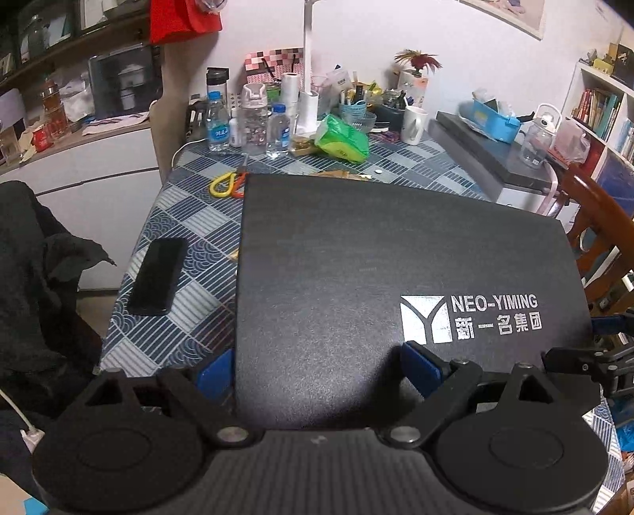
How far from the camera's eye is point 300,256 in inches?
6.49

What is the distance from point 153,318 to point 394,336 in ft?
1.23

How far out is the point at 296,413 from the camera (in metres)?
0.13

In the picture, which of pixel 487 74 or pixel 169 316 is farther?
pixel 487 74

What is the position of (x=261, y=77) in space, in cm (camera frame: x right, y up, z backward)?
(-19.2, 68.3, -82.7)

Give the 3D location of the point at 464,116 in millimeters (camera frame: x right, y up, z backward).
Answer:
(674, 739, -1087)

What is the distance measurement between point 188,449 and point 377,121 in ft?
3.54

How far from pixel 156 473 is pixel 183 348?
36.6cm

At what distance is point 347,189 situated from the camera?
7.47 inches

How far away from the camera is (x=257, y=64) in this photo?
31.27 inches

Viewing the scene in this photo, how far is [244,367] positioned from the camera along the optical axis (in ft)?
0.44

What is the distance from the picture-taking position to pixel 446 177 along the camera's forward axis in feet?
2.50

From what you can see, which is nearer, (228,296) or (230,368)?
(230,368)

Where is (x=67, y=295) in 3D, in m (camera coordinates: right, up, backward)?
(-0.466, -0.033, -0.402)

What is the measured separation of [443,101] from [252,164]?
946 mm

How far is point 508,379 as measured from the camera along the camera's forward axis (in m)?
0.08

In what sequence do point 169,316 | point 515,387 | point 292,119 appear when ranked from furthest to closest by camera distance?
point 292,119 → point 169,316 → point 515,387

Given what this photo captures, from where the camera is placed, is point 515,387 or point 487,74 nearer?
point 515,387

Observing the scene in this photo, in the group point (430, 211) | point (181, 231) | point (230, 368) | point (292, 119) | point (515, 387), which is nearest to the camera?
point (515, 387)

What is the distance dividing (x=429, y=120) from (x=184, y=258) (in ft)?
3.94

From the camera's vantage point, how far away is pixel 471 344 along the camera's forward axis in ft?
0.53

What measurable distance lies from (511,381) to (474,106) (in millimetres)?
1305

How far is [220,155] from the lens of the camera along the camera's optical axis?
2.380 feet
